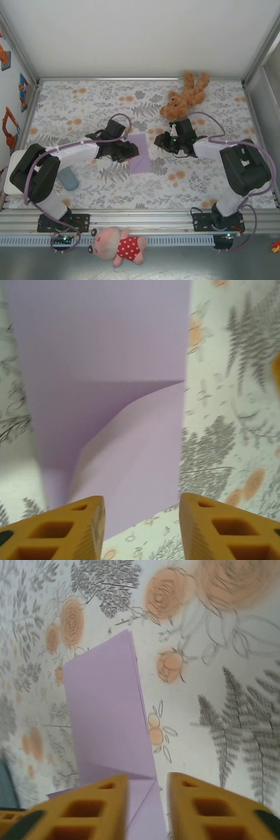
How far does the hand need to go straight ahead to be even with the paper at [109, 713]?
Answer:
The remaining forward travel before the fingers are even with the paper at [109, 713] is 8.5 centimetres.
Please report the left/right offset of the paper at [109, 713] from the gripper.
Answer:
Seen from the wrist camera, the paper at [109, 713] is offset from the fingertips by 3.0 centimetres to the left.
